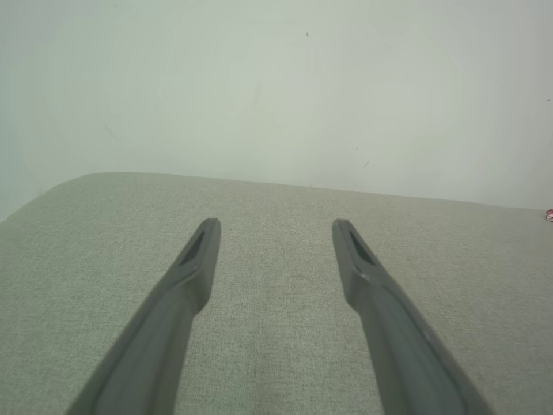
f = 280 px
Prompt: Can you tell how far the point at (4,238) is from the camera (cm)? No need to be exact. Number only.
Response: 29

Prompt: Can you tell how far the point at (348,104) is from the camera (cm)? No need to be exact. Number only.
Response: 62

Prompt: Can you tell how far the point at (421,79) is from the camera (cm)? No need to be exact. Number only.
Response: 60

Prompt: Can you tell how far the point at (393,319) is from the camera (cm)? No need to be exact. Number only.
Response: 7

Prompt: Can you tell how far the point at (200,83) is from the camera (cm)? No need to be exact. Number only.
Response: 58

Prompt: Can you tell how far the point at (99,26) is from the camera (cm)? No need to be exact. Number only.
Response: 52

